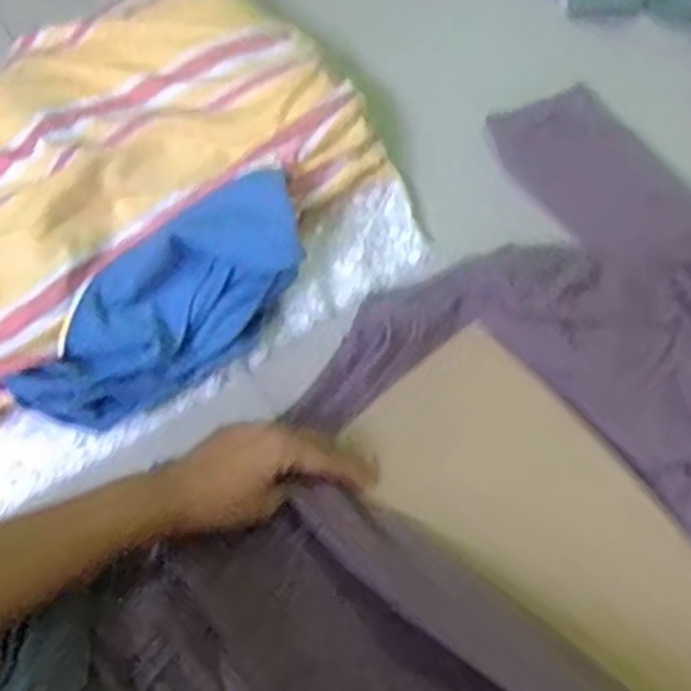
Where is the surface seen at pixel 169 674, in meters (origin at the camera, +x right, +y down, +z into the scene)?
(-0.105, 0.195, 0.524)

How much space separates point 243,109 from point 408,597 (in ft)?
1.142

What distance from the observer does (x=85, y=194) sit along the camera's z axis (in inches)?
22.46

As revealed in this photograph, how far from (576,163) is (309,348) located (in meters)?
0.250

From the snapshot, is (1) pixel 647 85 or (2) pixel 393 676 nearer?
(2) pixel 393 676

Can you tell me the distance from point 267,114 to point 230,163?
47 millimetres

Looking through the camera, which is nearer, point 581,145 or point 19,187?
point 19,187

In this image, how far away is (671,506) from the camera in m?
0.569

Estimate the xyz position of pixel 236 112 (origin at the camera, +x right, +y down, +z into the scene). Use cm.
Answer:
(-7.8, -16.6, 60.5)

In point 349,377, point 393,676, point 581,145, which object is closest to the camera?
point 393,676

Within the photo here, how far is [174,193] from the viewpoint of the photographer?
1.909 feet

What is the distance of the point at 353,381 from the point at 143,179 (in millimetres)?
199

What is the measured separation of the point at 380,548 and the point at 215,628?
11.3 cm

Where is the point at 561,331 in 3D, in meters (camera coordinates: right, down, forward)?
(0.149, -0.010, 0.601)

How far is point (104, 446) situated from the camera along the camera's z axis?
60.7 cm

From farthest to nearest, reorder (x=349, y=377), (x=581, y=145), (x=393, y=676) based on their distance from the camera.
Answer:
(x=581, y=145) → (x=349, y=377) → (x=393, y=676)

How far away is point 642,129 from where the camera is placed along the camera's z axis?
2.314ft

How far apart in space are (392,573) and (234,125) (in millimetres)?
320

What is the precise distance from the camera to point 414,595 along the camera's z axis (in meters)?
0.552

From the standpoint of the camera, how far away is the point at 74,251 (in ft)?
1.839

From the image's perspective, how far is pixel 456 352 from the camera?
60.3cm

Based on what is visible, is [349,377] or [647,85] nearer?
[349,377]

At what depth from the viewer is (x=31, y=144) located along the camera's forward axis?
585 mm
